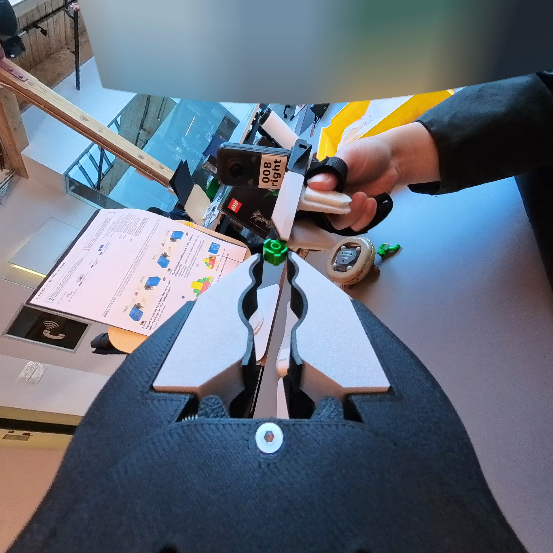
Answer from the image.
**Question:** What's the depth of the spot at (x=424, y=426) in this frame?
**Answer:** 0.06 meters

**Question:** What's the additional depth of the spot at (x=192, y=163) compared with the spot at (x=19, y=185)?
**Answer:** 1.34 meters

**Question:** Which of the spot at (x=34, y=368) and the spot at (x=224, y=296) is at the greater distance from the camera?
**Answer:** The spot at (x=34, y=368)

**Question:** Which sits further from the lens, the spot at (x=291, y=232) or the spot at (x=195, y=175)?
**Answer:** The spot at (x=195, y=175)

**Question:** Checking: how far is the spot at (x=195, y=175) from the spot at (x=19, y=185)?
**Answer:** 2.68 meters

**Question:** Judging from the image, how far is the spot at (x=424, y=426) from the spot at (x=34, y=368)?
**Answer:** 4.79 meters

